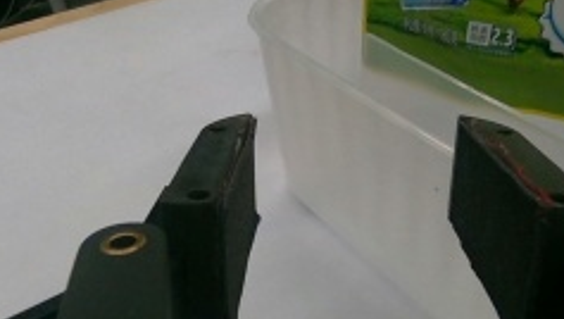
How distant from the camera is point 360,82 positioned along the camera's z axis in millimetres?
245

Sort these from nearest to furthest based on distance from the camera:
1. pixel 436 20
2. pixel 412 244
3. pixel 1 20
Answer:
pixel 412 244 → pixel 436 20 → pixel 1 20

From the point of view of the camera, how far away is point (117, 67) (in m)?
0.335

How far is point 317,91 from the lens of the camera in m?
0.180

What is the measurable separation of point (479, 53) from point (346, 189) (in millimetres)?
80

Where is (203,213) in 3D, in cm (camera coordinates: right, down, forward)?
(-1.1, 0.8, 7.5)

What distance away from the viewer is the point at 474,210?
0.093 meters

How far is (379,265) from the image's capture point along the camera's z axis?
0.209 metres

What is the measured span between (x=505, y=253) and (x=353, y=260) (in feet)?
0.457

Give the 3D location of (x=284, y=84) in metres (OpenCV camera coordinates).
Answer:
(0.001, -0.029, 0.195)

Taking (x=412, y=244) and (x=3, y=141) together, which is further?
(x=3, y=141)

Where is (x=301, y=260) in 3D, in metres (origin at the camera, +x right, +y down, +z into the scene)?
(0.008, 0.042, 0.219)

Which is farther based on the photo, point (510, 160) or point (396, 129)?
point (396, 129)

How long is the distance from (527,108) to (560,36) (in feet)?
0.104

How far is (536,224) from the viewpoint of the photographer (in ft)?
0.234

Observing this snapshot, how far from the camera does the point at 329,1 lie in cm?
22.6

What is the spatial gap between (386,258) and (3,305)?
5.91 inches

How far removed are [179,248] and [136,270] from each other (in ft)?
0.039

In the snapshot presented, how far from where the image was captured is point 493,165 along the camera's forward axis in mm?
85

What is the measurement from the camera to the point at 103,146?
0.278 metres

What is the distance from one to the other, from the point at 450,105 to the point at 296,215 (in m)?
0.086

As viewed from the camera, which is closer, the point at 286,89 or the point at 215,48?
the point at 286,89

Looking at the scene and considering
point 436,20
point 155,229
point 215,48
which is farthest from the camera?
point 215,48
